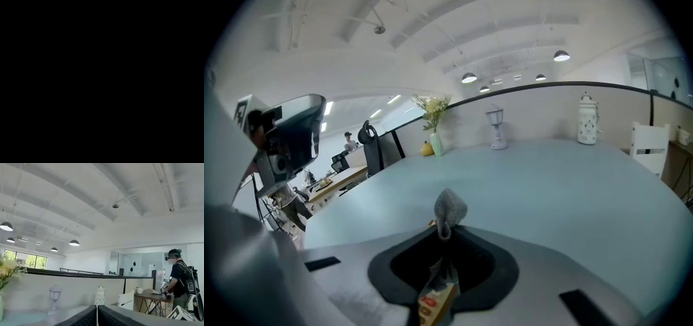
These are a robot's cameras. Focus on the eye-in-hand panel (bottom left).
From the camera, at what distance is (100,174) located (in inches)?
92.19

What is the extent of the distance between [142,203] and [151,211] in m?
0.584

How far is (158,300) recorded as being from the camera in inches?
44.73

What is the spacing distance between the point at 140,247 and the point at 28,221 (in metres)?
5.687

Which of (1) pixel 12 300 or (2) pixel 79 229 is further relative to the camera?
(2) pixel 79 229

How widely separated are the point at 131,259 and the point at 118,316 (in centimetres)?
564.4

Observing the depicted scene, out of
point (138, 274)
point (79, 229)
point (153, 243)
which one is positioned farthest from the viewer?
point (79, 229)

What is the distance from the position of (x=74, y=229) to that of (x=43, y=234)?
1.970 m

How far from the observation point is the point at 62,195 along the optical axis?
10.934ft

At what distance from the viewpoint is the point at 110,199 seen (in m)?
3.541

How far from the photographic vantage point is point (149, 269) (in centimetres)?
455.9

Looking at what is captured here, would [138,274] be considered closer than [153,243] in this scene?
No

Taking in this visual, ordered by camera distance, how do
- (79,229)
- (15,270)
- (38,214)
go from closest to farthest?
(15,270) < (38,214) < (79,229)

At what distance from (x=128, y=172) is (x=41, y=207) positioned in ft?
11.639

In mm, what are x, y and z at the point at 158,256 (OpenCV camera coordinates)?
(2829, 548, 4485)

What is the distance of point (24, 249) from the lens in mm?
4456

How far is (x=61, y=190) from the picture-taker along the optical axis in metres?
2.974

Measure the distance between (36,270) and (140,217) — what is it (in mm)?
4270

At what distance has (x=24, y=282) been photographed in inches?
17.17

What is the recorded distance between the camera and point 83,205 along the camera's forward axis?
3.912 meters

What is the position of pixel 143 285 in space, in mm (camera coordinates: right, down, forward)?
(857, 810, 1772)

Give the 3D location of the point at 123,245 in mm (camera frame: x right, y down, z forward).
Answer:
(951, 18, 4200)

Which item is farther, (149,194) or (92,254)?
(92,254)
